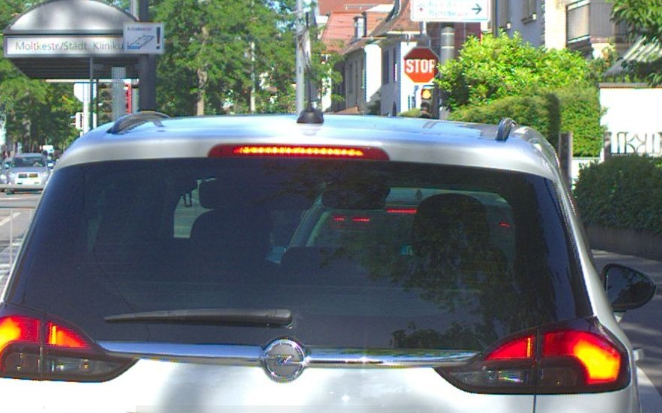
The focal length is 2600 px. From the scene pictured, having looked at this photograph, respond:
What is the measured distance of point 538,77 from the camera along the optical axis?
57.0 m

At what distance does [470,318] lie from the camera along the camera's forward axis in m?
6.24

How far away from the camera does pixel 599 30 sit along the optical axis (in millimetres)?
66991

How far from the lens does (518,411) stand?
6231 millimetres

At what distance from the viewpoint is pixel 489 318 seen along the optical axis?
20.5 feet

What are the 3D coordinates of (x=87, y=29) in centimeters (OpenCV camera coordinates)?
(-294, -213, 3132)

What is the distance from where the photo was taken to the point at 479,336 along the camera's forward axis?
628 centimetres

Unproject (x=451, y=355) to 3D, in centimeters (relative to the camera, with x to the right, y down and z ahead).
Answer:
(29, 36, 629)

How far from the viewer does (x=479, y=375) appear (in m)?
6.30

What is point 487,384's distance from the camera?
6.23 m

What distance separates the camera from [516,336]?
6.25 metres
